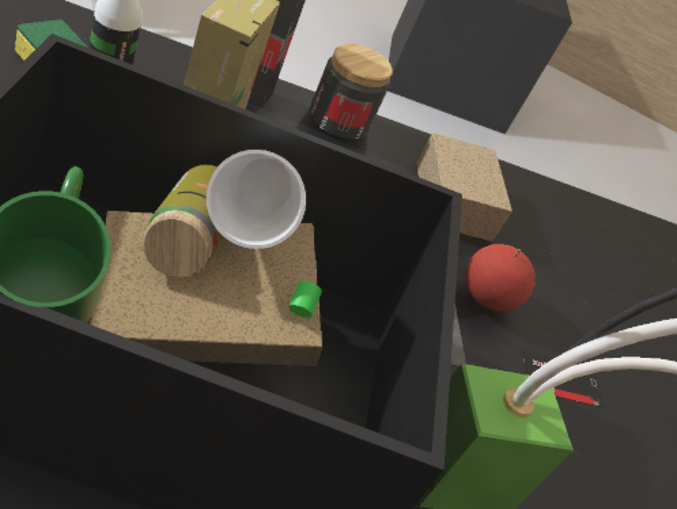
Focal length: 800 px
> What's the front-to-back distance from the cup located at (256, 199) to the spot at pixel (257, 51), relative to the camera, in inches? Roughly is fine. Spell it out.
Seven inches
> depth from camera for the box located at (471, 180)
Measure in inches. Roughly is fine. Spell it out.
Thirty-nine inches
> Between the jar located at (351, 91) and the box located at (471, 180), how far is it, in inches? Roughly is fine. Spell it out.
Seven inches
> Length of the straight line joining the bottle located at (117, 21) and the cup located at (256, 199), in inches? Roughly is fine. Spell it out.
Thirteen inches
